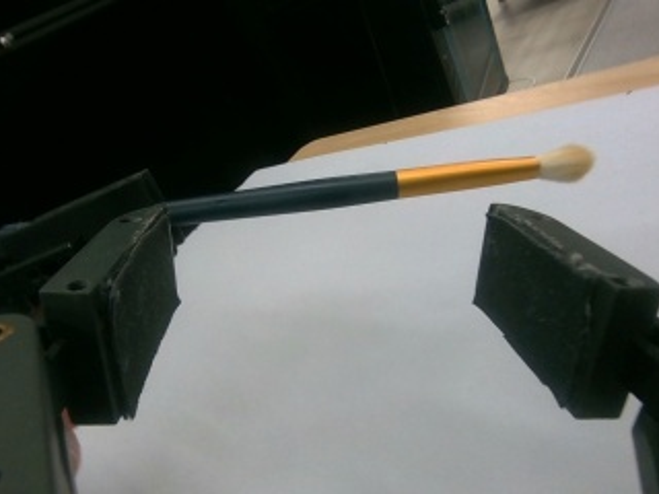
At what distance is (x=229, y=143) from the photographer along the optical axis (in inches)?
52.99

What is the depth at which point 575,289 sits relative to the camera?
0.078 m

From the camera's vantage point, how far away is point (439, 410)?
196 millimetres

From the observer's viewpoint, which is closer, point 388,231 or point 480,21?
point 388,231

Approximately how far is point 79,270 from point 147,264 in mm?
15

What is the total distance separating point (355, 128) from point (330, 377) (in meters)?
1.311

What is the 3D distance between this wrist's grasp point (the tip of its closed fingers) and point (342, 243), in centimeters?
22.8

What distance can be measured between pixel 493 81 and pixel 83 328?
81.91 inches

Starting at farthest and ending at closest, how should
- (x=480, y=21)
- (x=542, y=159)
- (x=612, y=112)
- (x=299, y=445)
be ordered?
(x=480, y=21)
(x=612, y=112)
(x=299, y=445)
(x=542, y=159)

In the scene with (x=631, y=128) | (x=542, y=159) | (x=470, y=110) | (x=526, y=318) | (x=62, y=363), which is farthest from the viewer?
(x=470, y=110)

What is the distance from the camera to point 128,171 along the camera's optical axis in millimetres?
1107

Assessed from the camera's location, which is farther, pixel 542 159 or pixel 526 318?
pixel 542 159

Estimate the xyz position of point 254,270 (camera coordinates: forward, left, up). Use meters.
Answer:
(0.368, 0.063, -0.020)

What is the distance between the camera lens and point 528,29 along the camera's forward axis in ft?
8.685

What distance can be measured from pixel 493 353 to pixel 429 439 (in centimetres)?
4.9

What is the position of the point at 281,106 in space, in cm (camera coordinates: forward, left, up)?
(143.0, 15.7, 45.3)

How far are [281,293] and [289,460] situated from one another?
0.441 feet

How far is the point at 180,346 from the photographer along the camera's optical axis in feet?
1.069

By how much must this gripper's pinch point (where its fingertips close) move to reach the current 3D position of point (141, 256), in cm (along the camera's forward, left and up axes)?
(-2.9, 3.7, 0.5)

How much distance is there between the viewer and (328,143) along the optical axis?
0.602 metres

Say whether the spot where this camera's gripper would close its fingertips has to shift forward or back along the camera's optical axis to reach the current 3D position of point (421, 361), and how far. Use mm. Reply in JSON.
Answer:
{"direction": "forward", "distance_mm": 108}

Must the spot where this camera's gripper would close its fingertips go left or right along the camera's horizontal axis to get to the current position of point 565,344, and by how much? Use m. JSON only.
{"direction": "right", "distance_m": 0.041}

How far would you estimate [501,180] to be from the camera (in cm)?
11.8

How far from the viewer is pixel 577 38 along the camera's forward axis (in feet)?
7.267

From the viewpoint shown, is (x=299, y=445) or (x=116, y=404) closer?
(x=116, y=404)

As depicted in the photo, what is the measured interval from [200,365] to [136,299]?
0.235 metres

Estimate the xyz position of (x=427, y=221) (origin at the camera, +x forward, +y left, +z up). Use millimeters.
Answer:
(315, -67, 18)
